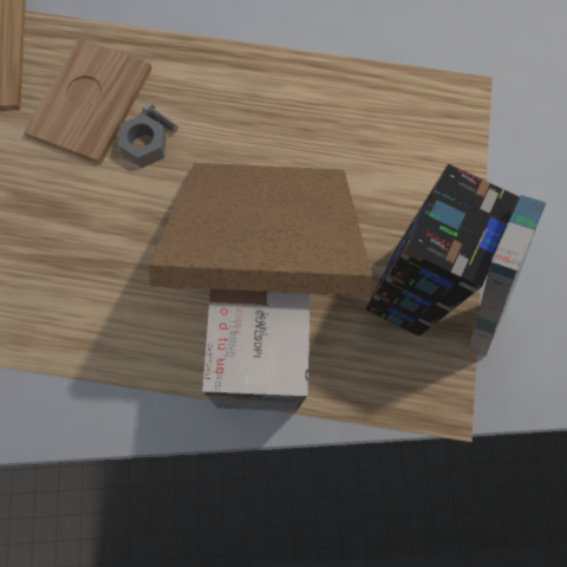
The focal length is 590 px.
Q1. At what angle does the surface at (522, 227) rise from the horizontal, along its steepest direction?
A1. 15°.

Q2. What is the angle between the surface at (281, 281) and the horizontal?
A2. 46°.

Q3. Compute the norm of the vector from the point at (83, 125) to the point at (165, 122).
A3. 0.08 metres.

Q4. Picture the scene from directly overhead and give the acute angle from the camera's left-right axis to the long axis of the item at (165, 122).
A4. 37°.

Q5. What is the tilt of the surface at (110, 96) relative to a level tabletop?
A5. 0°.

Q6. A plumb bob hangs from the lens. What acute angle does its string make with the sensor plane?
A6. 73°.

